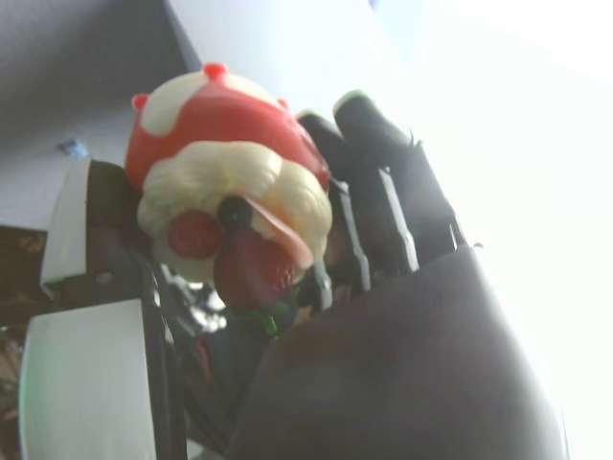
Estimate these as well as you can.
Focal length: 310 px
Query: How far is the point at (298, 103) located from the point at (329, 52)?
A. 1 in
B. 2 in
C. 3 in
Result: B
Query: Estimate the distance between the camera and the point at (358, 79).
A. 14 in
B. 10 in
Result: B
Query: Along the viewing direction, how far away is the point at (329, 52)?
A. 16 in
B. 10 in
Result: B
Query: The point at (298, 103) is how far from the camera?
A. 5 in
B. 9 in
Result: B
